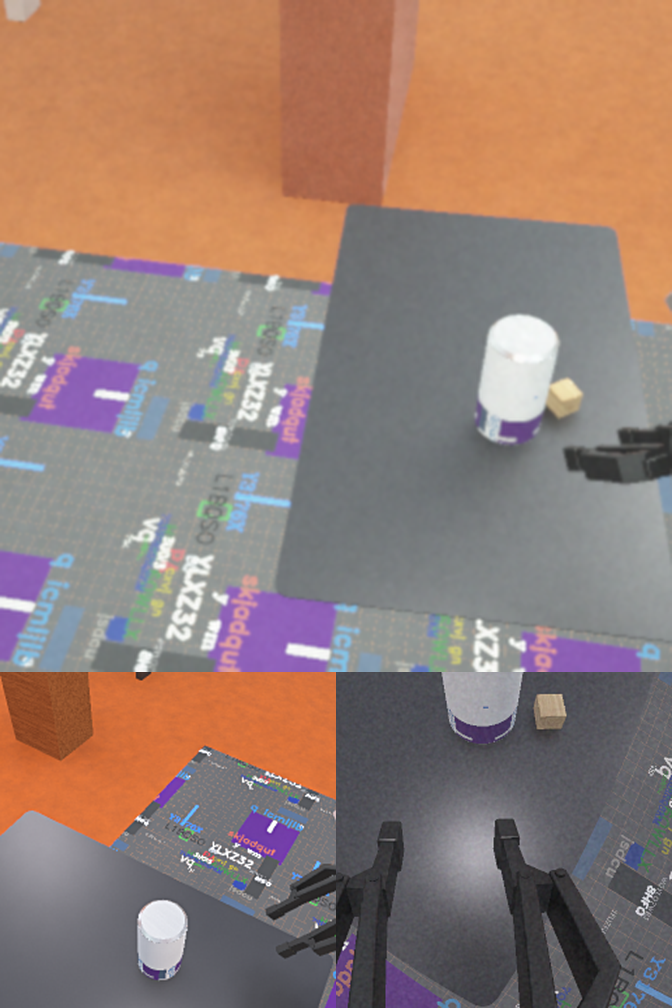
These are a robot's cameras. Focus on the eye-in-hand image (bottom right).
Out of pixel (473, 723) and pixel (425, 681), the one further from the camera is pixel (425, 681).
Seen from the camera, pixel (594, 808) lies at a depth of 0.318 metres.
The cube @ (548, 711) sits 0.307 metres from the camera.
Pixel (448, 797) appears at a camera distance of 0.310 metres.
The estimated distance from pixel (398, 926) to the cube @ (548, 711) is 0.236 metres.
